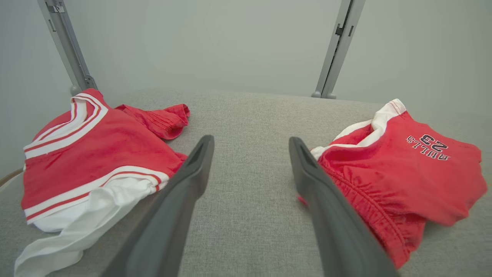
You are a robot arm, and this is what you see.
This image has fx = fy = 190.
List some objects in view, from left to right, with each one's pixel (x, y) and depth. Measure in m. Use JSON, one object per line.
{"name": "red and white garment", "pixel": [86, 169], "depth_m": 0.204}
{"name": "red jersey", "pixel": [92, 144], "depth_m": 0.220}
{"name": "red and white garment", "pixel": [399, 174], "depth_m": 0.186}

